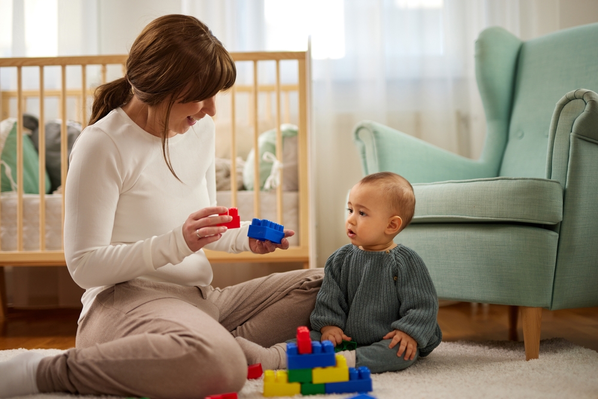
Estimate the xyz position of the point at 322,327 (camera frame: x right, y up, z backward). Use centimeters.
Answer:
(5, -27, -104)

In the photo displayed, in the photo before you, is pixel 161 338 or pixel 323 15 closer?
pixel 161 338

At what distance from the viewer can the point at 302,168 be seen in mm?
1779

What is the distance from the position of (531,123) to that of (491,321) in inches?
27.4

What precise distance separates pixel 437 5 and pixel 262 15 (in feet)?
2.66

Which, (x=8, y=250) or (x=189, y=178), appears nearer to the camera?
(x=189, y=178)

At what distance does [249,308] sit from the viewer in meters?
1.09

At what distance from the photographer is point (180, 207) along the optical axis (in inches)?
40.6

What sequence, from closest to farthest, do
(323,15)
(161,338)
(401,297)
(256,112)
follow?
1. (161,338)
2. (401,297)
3. (256,112)
4. (323,15)

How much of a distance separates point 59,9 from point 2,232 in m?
1.16

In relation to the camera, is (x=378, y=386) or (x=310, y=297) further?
(x=310, y=297)

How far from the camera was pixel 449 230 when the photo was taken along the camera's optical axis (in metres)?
1.22

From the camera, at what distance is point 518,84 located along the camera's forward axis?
182 cm

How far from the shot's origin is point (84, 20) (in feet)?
7.70

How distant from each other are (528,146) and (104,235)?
1418mm

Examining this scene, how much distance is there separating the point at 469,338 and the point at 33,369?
108cm

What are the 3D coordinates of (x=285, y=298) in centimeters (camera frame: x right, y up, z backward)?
(-3, -22, -109)

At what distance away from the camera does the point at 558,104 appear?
3.71 ft

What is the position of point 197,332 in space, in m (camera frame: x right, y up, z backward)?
(-0.16, -0.21, -0.79)

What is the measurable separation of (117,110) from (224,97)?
4.40 ft

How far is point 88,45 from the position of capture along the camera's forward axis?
7.72 ft

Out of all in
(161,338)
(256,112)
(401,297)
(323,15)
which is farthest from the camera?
(323,15)

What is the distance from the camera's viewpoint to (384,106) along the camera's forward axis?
7.51ft
